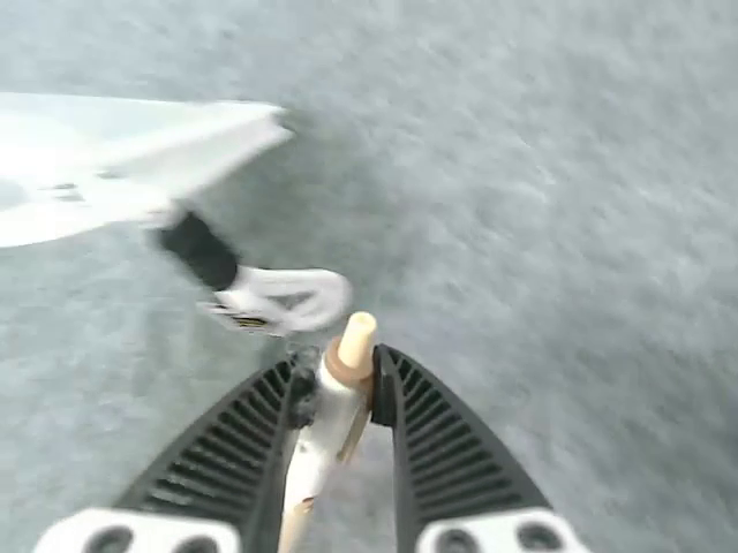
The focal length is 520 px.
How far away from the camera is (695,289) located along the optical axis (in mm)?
236

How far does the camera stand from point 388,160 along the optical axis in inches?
11.99

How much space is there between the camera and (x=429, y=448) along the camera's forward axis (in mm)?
99

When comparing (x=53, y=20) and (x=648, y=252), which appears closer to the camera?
(x=648, y=252)

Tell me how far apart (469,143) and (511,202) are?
45 millimetres

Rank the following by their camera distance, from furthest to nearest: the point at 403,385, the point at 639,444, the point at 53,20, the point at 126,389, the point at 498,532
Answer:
the point at 53,20 → the point at 126,389 → the point at 639,444 → the point at 403,385 → the point at 498,532

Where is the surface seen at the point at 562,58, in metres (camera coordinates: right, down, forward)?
(0.104, -0.126, 0.299)

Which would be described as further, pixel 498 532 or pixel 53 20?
pixel 53 20

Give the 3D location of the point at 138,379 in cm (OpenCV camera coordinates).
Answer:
(-13.7, 5.9, 29.8)

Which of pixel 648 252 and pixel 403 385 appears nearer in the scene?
pixel 403 385

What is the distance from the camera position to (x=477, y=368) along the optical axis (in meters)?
0.25

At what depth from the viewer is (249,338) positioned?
28.8 centimetres

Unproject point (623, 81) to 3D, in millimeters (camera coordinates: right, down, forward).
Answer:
(132, -107, 284)

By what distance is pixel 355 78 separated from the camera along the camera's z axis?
13.13 inches

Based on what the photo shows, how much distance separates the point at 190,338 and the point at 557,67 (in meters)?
0.26

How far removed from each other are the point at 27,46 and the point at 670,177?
1.686 ft

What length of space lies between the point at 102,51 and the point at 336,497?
38.6cm

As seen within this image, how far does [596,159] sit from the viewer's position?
0.889 ft

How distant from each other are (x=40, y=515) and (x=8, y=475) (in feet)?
0.12

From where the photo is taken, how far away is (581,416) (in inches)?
9.02

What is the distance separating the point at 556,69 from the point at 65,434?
1.146ft

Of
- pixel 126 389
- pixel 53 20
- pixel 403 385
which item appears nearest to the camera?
pixel 403 385

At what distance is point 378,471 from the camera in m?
0.24
